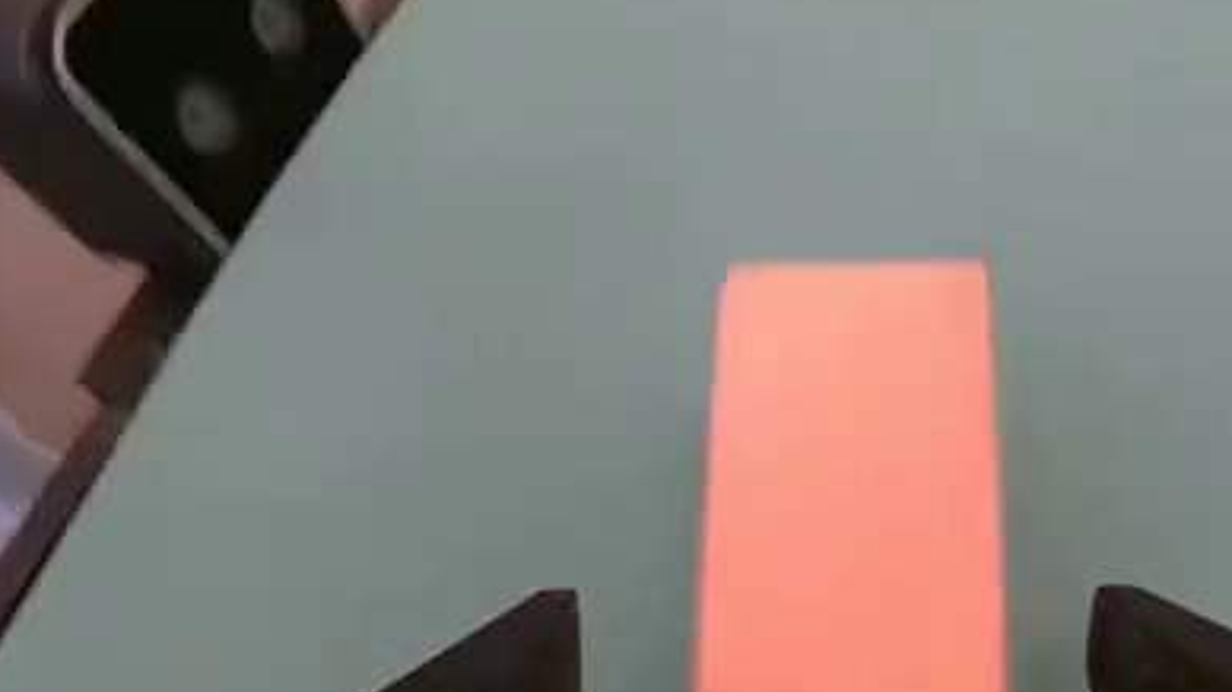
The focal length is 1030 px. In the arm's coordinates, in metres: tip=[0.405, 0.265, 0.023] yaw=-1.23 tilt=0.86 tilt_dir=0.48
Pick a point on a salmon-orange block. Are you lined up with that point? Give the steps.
Salmon-orange block: at (858, 563)
Spot straight below the gripper: (830, 628)
Gap right in the picture: about 0.004 m
Gap up in the picture: about 0.004 m
Picture right, in the arm's axes = (cos(yaw), sin(yaw)) = (cos(-1.23), sin(-1.23)) = (0.334, -0.942)
Picture up, in the arm's axes = (-sin(yaw), cos(yaw)) = (0.942, 0.334)
Move = gap right * picture right + gap up * picture up = 0.004 * (0.334, -0.942) + 0.004 * (0.942, 0.334) = (0.005, -0.002) m
New position = tip + move = (0.405, 0.265) + (0.005, -0.002) = (0.410, 0.263) m
Distance to move = sqrt(0.005^2 + (-0.002)^2) = 0.005 m
Lined up (within 0.02 m)? 0.005 < 0.02, so yes
